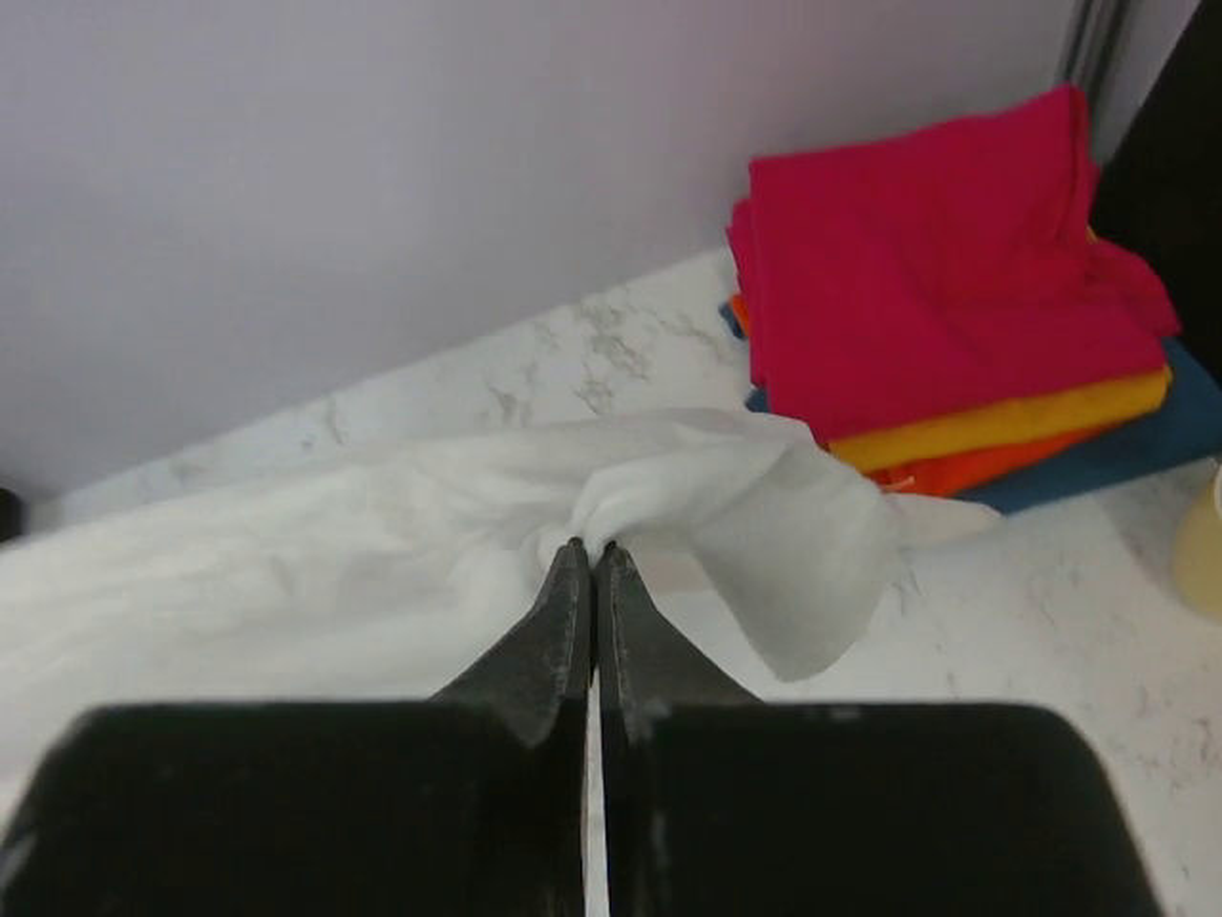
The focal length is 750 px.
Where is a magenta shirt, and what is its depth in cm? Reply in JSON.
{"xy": [936, 251], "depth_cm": 45.9}
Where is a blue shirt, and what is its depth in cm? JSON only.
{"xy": [1146, 449], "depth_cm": 45.1}
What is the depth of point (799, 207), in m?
0.49
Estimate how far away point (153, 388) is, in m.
0.66
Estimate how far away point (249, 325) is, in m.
0.62
